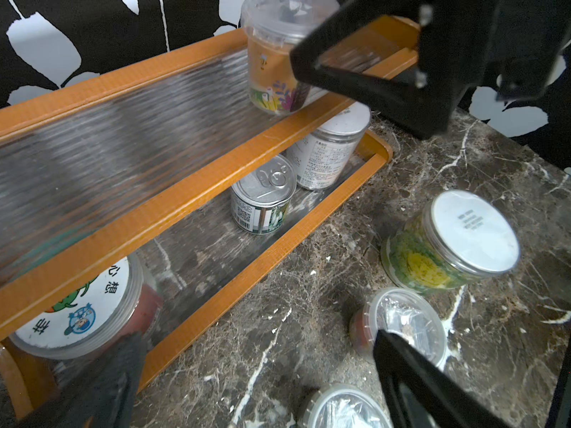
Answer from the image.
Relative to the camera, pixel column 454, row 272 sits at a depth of 25.3 cm.
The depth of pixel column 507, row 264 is 24.4 cm.
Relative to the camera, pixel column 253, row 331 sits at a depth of 26.2 cm.
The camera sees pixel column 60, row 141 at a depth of 15.0 cm.
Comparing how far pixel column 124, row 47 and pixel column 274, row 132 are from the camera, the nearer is pixel column 274, row 132.
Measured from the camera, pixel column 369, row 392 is 26.0 cm away.
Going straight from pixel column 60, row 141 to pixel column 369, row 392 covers 34.2 cm.
